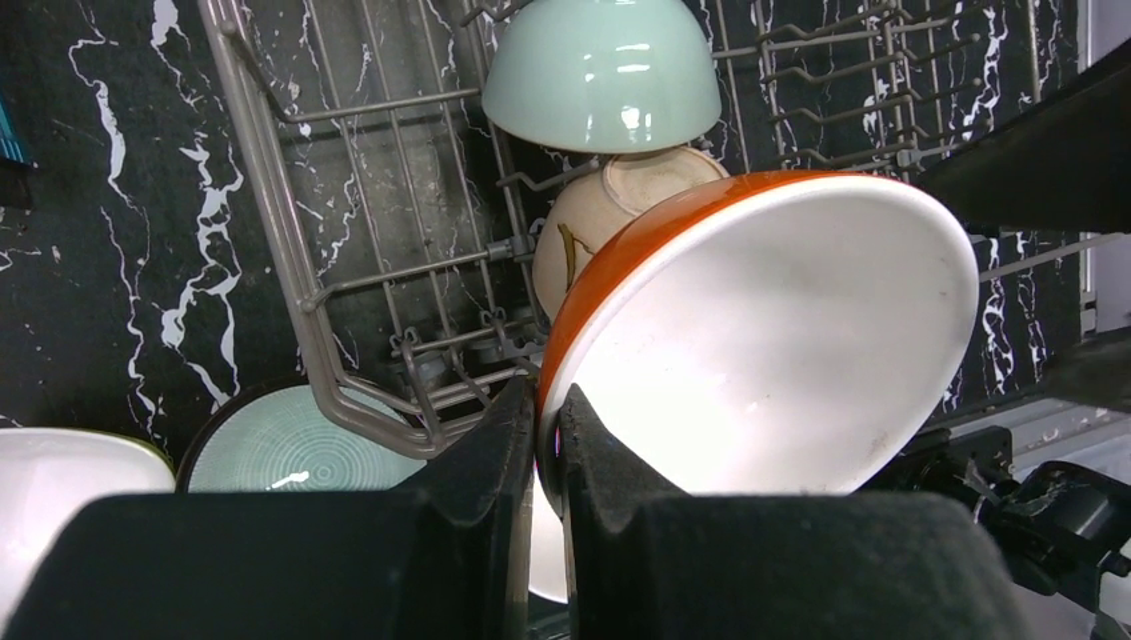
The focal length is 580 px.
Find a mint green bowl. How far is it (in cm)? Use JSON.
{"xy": [602, 86], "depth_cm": 24.3}
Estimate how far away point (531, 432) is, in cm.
11.3
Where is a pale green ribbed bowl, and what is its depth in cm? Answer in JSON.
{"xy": [276, 450], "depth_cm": 27.4}
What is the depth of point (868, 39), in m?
0.441
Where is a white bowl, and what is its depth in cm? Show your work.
Location: (602, 200)
Endpoints: (532, 274), (688, 147)
Size in the image = sqrt((688 - 532)**2 + (274 - 147)**2) = 201 px
Real size ~ 9.5 cm
Distance from the camera = focal length * real size / size in the image = 580 * 9.5 / 201 = 27.4 cm
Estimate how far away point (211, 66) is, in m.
0.305
